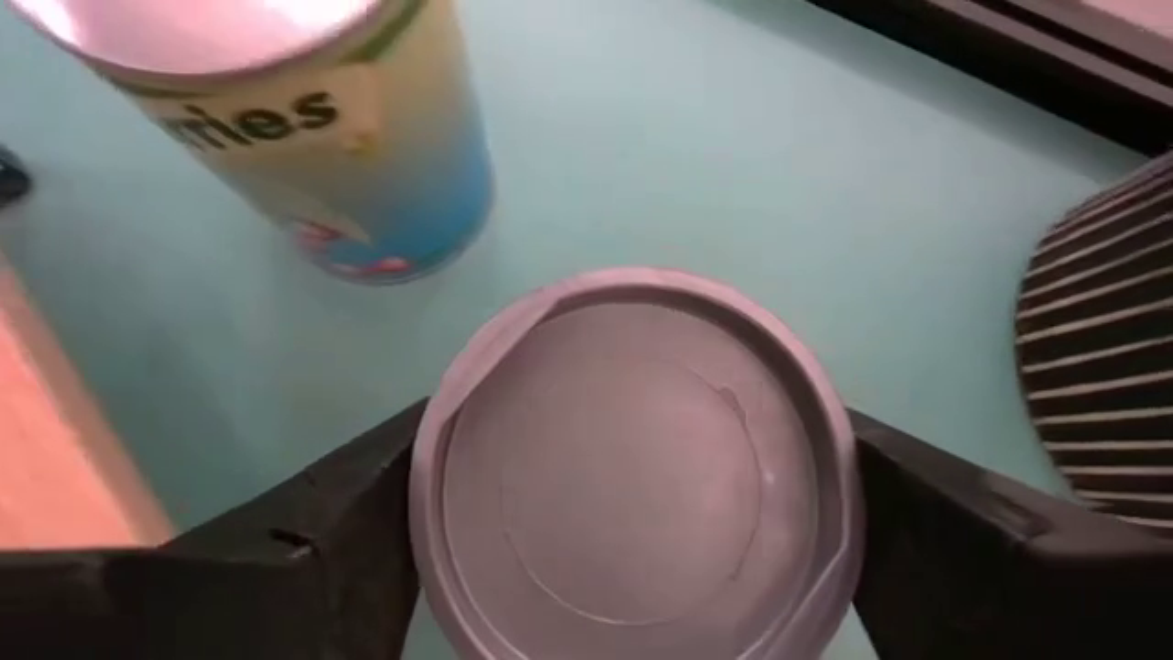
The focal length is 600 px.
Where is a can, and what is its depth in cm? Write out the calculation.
Pixel: (631, 466)
Edge pixels: (415, 463), (855, 463)
Span in pixels = 855 - 415 = 440 px
Real span ~ 6.4 cm
Depth = focal length * real span / span in pixels = 600 * 6.4 / 440 = 8.7 cm
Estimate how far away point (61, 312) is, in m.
0.17
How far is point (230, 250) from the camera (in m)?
0.18
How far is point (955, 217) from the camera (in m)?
0.20
